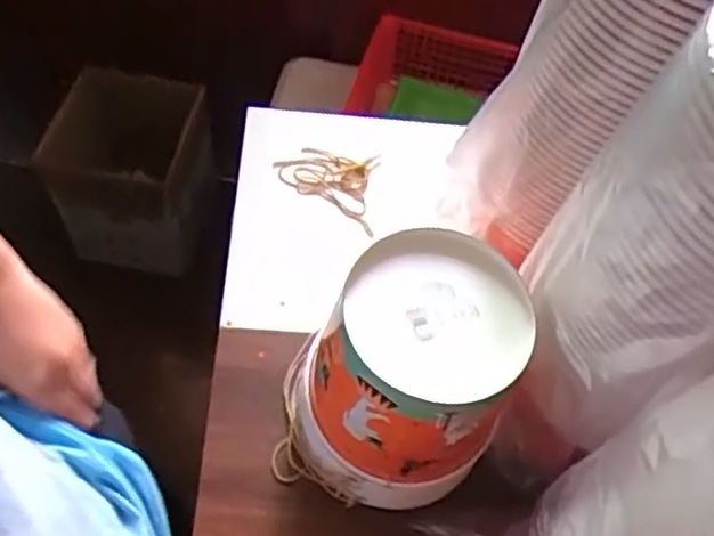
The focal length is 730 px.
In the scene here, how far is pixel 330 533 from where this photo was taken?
1.966 feet

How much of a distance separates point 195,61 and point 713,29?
1167 millimetres

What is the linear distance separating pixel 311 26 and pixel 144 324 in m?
0.736

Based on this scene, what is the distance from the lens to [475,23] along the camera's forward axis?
1.157 meters

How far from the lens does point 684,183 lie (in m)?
0.329

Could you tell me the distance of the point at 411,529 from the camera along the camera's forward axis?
59.8cm

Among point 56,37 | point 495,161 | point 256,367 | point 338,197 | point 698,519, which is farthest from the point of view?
point 56,37

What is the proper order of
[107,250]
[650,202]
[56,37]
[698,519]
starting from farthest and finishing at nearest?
[107,250] → [56,37] → [650,202] → [698,519]

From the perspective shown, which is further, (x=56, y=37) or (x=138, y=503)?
(x=56, y=37)

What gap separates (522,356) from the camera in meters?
0.471

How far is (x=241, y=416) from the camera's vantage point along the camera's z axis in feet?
2.085

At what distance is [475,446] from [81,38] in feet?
3.537

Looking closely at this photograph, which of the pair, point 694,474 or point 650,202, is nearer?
point 694,474

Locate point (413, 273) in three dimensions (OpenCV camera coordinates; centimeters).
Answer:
(3.9, 0.4, 50.8)

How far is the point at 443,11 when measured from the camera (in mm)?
1167

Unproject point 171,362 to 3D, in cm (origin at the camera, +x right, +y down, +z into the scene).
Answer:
(-40.3, 20.5, 157.9)

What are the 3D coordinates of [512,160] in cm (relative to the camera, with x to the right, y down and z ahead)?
(12.1, -8.4, 56.5)

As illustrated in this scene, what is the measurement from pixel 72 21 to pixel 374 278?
1.010 m

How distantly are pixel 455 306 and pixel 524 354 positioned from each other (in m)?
0.056

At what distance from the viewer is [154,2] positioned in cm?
126.4

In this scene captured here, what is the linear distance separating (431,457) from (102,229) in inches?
42.43

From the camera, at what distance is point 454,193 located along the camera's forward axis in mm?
643
